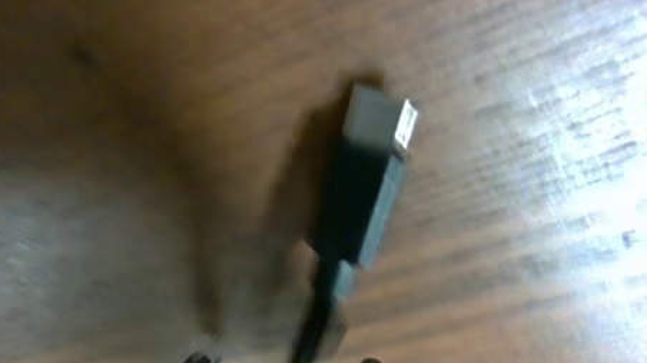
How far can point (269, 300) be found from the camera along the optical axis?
0.092m

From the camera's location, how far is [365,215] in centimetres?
7.8

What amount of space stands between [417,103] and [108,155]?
4.8 cm

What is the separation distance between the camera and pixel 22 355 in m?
0.096

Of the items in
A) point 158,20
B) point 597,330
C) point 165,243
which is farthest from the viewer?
point 597,330

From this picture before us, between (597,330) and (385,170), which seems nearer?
(385,170)

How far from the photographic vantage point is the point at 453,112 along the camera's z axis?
7.2 cm

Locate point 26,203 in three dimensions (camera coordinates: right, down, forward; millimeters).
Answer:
(-50, 4, 74)

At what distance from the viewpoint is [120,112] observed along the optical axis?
66 millimetres

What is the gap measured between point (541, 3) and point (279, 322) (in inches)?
2.86

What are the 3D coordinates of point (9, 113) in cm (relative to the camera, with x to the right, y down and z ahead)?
(-4.6, -1.0, 6.5)

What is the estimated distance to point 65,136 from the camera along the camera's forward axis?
0.223 ft

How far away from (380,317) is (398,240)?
2.2cm

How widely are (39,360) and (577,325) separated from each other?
4.76 inches

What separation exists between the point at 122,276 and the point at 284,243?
32 mm

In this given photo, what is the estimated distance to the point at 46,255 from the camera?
81 mm

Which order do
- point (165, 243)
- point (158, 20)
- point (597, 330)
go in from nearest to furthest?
point (158, 20), point (165, 243), point (597, 330)

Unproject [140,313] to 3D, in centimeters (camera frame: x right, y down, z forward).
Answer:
(-3.8, 2.7, 9.2)

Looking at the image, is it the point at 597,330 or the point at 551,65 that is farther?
the point at 597,330

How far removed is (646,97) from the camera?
2.88 inches

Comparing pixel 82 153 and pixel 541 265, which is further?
pixel 541 265

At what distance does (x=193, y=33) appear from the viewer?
6.2cm

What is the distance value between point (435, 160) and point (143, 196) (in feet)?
0.158
